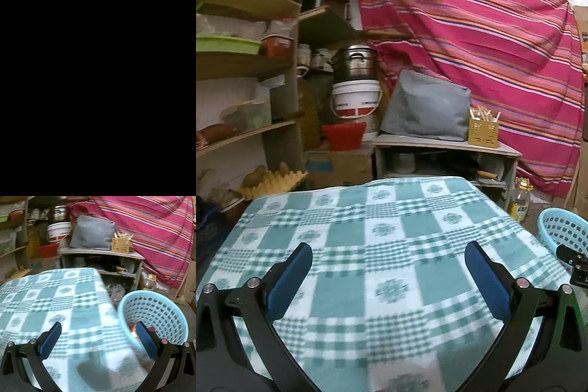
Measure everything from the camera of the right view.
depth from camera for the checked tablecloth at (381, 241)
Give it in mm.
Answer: 346 millimeters
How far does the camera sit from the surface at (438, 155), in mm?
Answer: 1096 millimeters
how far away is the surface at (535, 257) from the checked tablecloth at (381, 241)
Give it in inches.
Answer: 12.0 inches
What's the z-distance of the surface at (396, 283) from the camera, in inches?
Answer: 10.2 inches
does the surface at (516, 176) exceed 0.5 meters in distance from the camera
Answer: yep
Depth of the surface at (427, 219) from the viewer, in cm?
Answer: 41.0 centimeters
